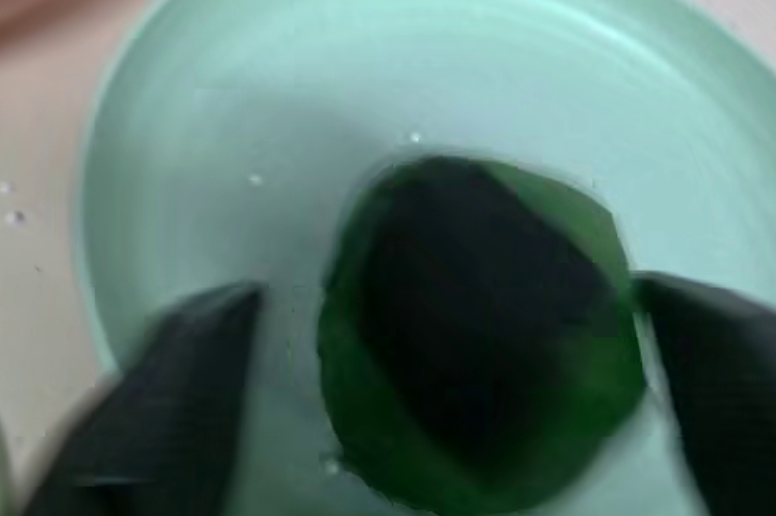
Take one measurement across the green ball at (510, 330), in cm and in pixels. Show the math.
Physical size ≈ 4.8 cm
Opposite edges: (319, 358), (631, 314)
Size in the image = √((631 − 319)² + (358 − 314)²) = 315 px
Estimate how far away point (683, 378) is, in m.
0.088
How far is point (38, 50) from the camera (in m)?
0.146
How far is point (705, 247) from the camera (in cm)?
16.6
